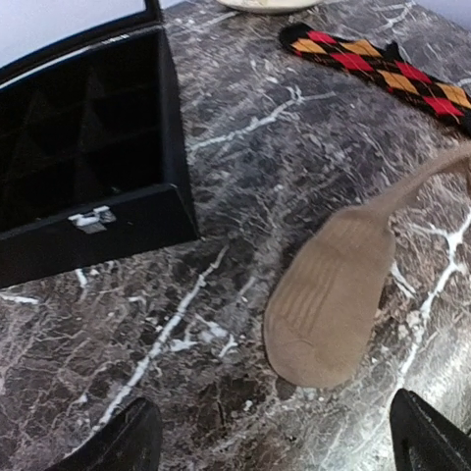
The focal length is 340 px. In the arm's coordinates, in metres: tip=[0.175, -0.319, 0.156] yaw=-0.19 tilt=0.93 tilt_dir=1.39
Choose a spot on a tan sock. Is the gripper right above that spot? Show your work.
Tan sock: pixel (321, 309)
Where the gripper would land: (278, 411)
Offset right in the image: about 0.034 m
Offset up in the image: about 0.074 m
Image right, in the arm's axes = (cos(yaw), sin(yaw)) = (cos(-0.19), sin(-0.19)) = (0.982, -0.189)
Image up, in the arm's axes = (-sin(yaw), cos(yaw)) = (0.189, 0.982)
Move = offset right * image right + offset up * image up = 0.034 * (0.982, -0.189) + 0.074 * (0.189, 0.982) = (0.047, 0.066) m
Goal = tip + move = (0.175, -0.319) + (0.047, 0.066) = (0.222, -0.253) m
Distance to move = sqrt(0.047^2 + 0.066^2) = 0.081 m
Lined up (within 0.02 m)? 0.081 >= 0.02, so no
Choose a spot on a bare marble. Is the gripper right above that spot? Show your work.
Bare marble: pixel (292, 141)
Where the gripper would land: (278, 411)
Offset right in the image: about 0.022 m
Offset up in the image: about 0.241 m
Image right, in the arm's axes = (cos(yaw), sin(yaw)) = (cos(-0.19), sin(-0.19)) = (0.982, -0.189)
Image up, in the arm's axes = (-sin(yaw), cos(yaw)) = (0.189, 0.982)
Move = offset right * image right + offset up * image up = 0.022 * (0.982, -0.189) + 0.241 * (0.189, 0.982) = (0.067, 0.233) m
Goal = tip + move = (0.175, -0.319) + (0.067, 0.233) = (0.242, -0.086) m
Distance to move = sqrt(0.067^2 + 0.233^2) = 0.242 m
Lined up (within 0.02 m)? 0.242 >= 0.02, so no
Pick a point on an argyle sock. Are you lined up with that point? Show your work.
Argyle sock: pixel (385, 68)
Where the gripper would land: (278, 411)
Offset right in the image: about 0.146 m
Offset up in the image: about 0.365 m
Image right, in the arm's axes = (cos(yaw), sin(yaw)) = (cos(-0.19), sin(-0.19)) = (0.982, -0.189)
Image up, in the arm's axes = (-sin(yaw), cos(yaw)) = (0.189, 0.982)
Move = offset right * image right + offset up * image up = 0.146 * (0.982, -0.189) + 0.365 * (0.189, 0.982) = (0.212, 0.331) m
Goal = tip + move = (0.175, -0.319) + (0.212, 0.331) = (0.387, 0.012) m
Distance to move = sqrt(0.212^2 + 0.331^2) = 0.393 m
Lined up (within 0.02 m)? 0.393 >= 0.02, so no
